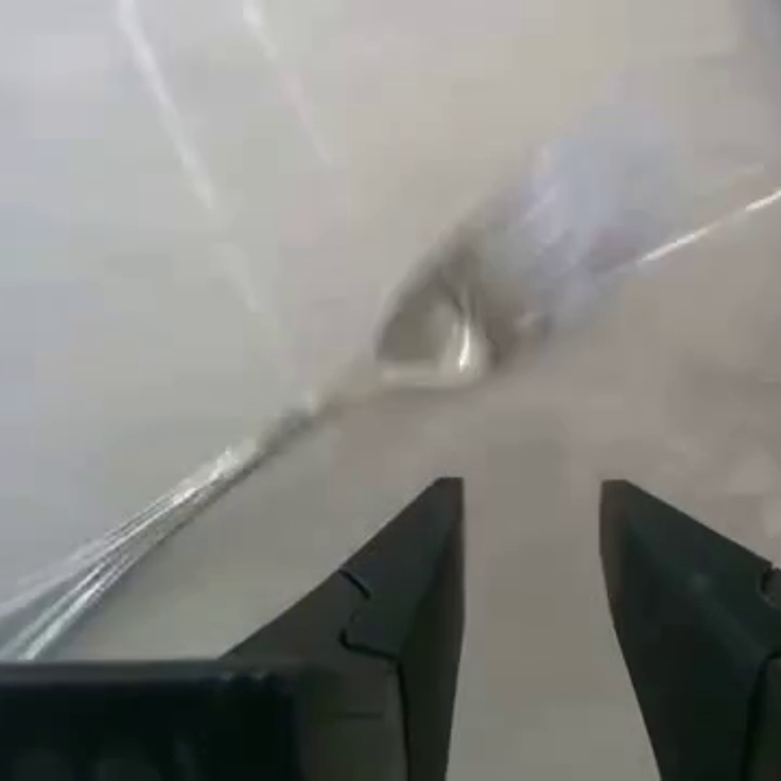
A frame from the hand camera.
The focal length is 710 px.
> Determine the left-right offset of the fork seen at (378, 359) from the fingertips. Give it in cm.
Left 3 centimeters
